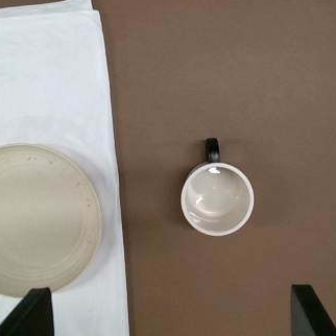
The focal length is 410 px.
Operator: Is the robot's tool lined up with the mug at <217, 197>, allowing 1.7 inches of error? Return a boolean.
Robot: False
Operator: Along the approach axis, how far is the mug at <217, 197> ahead of the jaws? Answer in inches. Round it.
Robot: Approx. 17 inches.
